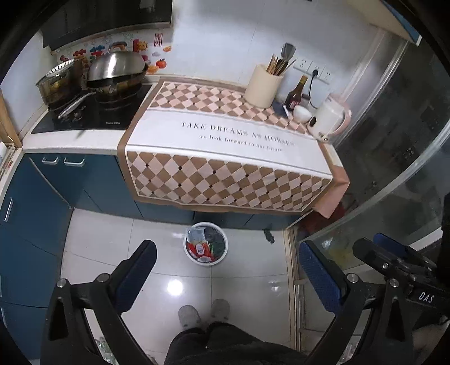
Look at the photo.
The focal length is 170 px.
1. how wide the round white plastic trash bin is? Tell me briefly.
Best guess: 250 millimeters.
2. How far off is the blue cabinet doors @ (93,182) from the steel-lidded wok @ (117,73)? Tell me briefly.
Close to 532 millimeters.
3. How far from the small white bowl @ (302,114) is the cream cylindrical utensil holder @ (263,86)? Tell me briefly.
They're about 264 millimeters apart.
4. Camera-to-small white bowl range? Tell me briefly.
It's roughly 791 millimeters from the lens.
